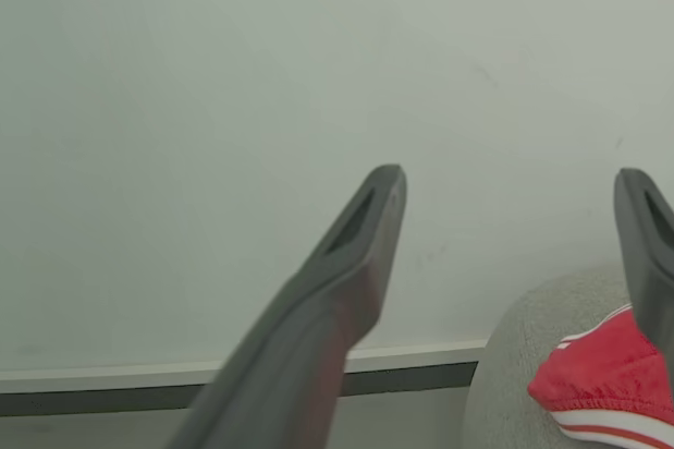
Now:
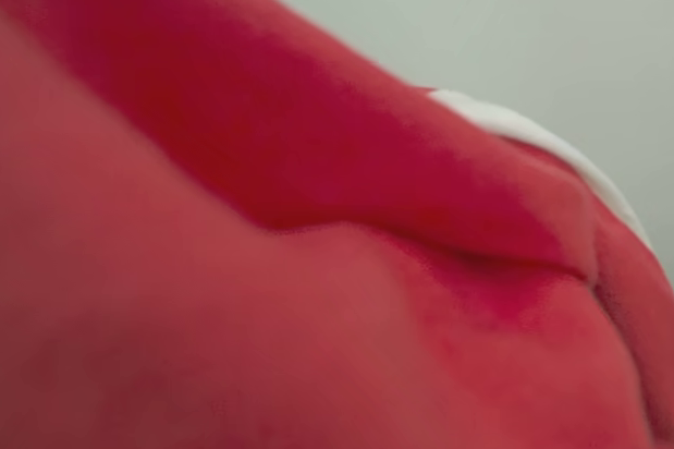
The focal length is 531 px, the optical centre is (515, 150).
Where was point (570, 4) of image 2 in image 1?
out of view
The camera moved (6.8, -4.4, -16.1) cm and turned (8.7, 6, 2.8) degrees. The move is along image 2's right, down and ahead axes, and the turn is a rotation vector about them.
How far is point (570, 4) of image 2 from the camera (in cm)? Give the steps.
Match in image 1: out of view, so can't triangulate
Estimated depth ~ 73.1 cm
